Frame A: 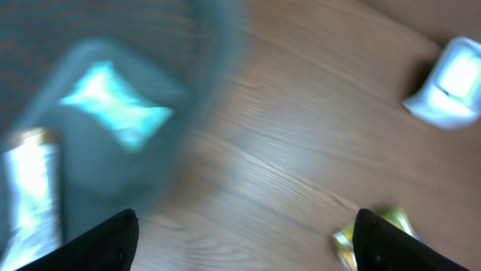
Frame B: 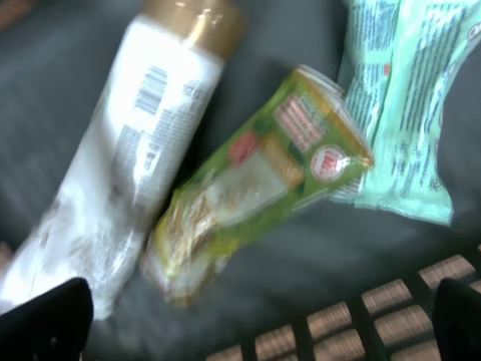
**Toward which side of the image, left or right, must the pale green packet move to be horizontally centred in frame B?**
left

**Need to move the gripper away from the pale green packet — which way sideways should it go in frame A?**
right

